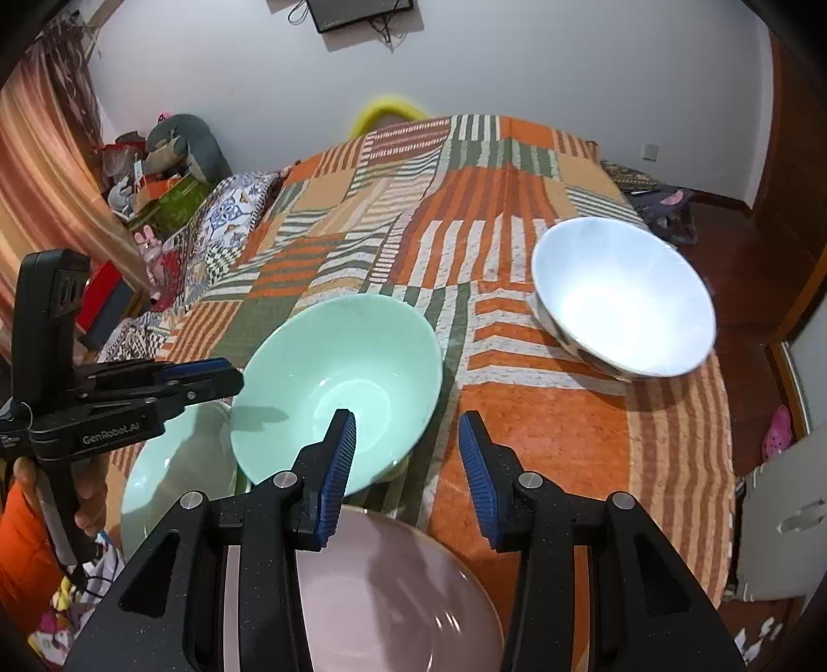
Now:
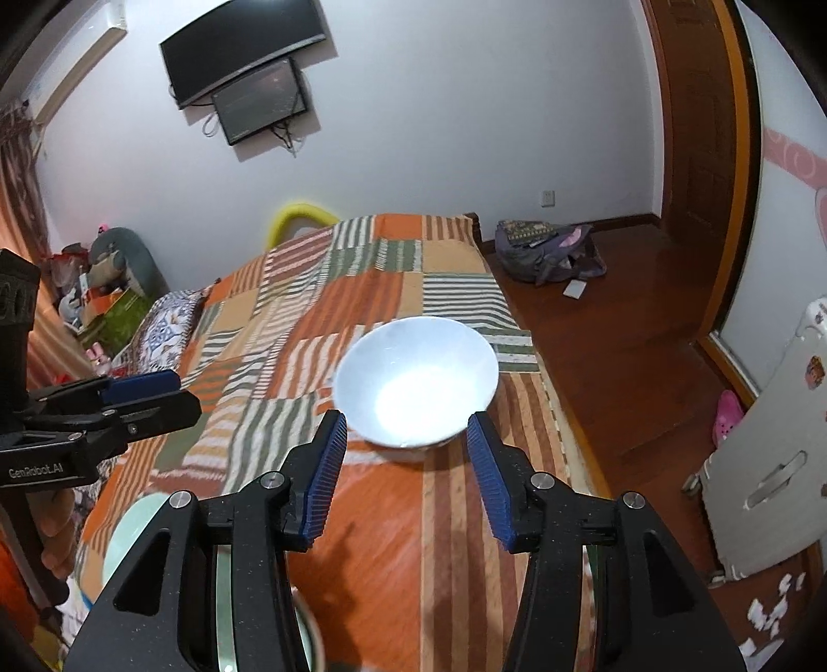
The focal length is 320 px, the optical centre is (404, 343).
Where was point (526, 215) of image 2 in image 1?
[627, 163]
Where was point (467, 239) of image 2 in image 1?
[599, 164]
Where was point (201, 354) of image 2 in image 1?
[278, 233]
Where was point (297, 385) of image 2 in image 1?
[437, 273]
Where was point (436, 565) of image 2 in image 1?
hidden
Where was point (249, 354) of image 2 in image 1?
[354, 231]
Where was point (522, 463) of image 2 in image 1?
on the gripper
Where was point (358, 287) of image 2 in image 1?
[494, 180]
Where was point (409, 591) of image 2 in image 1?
hidden
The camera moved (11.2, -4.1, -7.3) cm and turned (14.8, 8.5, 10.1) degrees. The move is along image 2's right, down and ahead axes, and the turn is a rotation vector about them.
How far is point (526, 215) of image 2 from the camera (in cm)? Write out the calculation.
Same point in image 1: (627, 163)
Lens distortion: too large to triangulate
Depth by eye ≈ 152.6 cm
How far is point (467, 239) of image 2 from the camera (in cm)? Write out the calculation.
Same point in image 1: (599, 164)
Lens distortion: too large to triangulate
Depth by eye ≈ 68.2 cm
